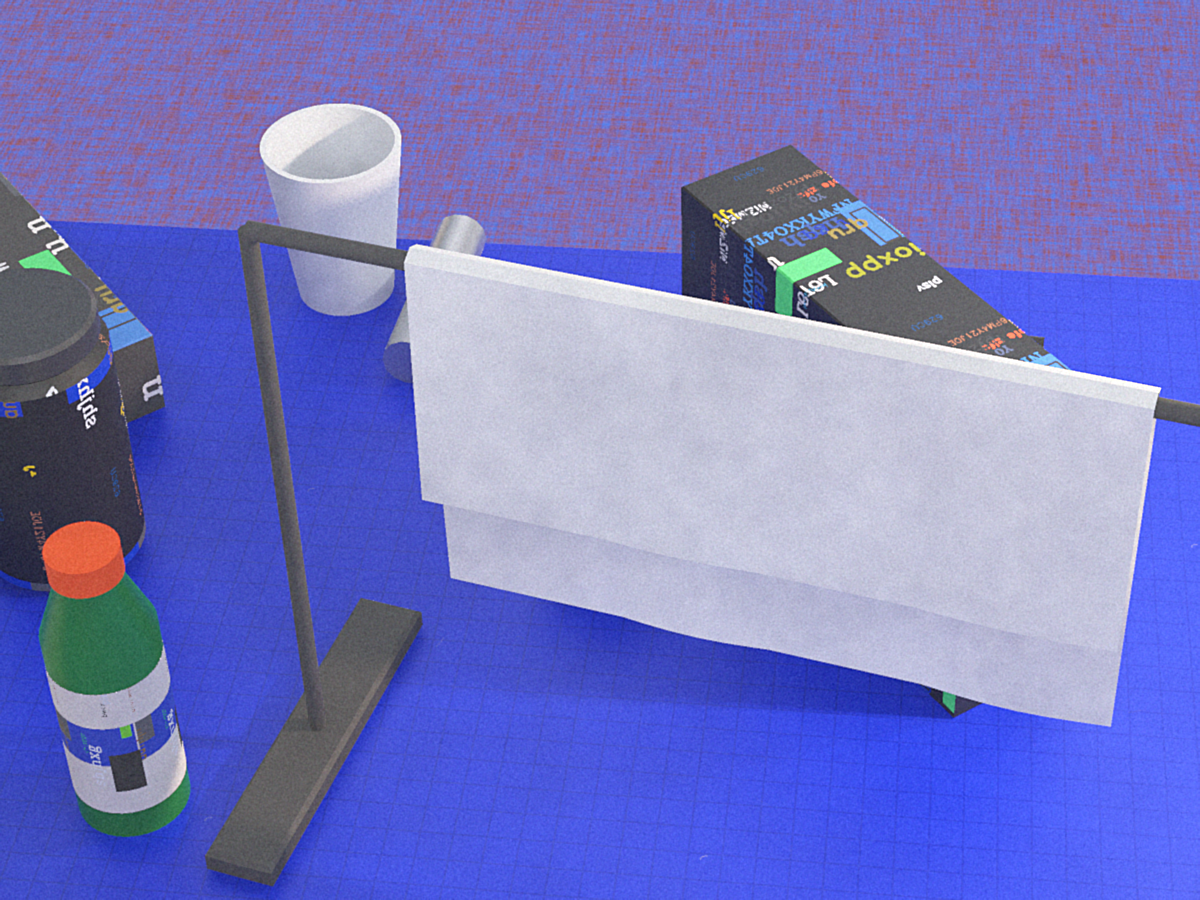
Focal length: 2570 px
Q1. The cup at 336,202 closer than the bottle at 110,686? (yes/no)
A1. No

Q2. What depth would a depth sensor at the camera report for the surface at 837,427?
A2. Approximately 0.888 metres

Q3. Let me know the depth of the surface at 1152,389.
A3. Approximately 0.843 metres

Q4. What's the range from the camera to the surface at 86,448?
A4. Approximately 1.137 metres

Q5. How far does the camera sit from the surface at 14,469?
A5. Approximately 1.132 metres

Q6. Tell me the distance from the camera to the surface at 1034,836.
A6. Approximately 1.062 metres

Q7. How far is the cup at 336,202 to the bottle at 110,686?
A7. Approximately 0.350 metres

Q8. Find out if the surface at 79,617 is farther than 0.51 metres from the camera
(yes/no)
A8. Yes

